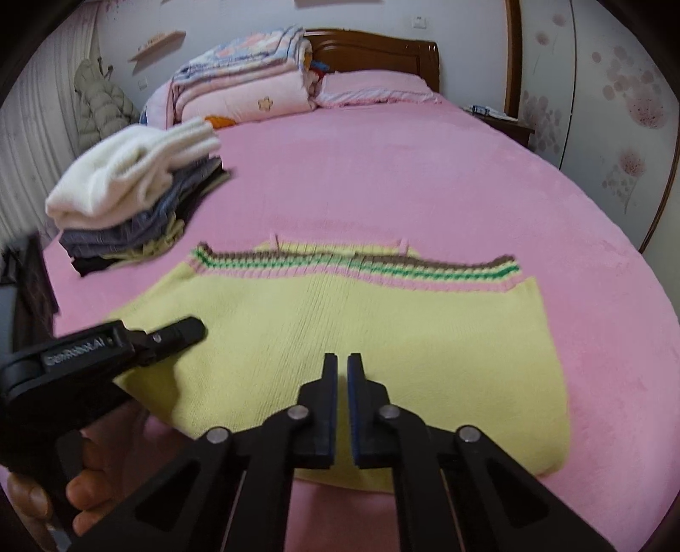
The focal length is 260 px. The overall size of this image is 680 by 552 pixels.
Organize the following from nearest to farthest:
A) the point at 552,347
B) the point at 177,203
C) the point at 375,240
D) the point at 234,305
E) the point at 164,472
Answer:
the point at 164,472 → the point at 552,347 → the point at 234,305 → the point at 375,240 → the point at 177,203

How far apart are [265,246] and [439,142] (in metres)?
0.48

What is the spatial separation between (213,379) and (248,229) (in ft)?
0.65

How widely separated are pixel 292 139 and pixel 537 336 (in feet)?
2.11

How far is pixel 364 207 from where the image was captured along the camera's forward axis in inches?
11.72

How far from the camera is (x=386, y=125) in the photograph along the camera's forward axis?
617 mm

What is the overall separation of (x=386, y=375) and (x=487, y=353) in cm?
6.4

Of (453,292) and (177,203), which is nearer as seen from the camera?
(453,292)

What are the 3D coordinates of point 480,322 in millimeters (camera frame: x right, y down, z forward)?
(92, 21, 154)

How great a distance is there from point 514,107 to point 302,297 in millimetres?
1919

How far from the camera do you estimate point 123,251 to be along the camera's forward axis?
268 mm

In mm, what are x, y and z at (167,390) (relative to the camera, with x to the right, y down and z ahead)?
(-115, 65, 134)

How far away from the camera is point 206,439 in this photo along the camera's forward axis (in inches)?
2.36

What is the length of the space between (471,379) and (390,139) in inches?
21.50

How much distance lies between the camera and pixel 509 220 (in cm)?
26.5

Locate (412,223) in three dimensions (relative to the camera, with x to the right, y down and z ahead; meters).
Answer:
(0.077, -0.074, 0.268)

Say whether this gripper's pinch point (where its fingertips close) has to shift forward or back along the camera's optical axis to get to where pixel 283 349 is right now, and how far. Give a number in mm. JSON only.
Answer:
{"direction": "forward", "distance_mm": 23}

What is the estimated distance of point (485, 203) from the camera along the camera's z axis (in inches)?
11.60

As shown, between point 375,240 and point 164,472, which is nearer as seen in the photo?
point 164,472

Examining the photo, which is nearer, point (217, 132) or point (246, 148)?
point (246, 148)

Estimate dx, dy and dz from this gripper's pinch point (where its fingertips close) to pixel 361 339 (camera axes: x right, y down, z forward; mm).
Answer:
(11, -7, 24)

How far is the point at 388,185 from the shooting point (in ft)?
1.10

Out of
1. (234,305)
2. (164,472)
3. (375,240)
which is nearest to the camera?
(164,472)

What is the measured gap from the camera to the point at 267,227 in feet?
0.94

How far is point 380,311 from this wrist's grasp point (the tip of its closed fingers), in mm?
52

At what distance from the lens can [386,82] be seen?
940mm

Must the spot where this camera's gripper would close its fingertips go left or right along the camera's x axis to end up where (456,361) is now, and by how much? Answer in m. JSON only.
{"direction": "right", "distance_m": 0.065}
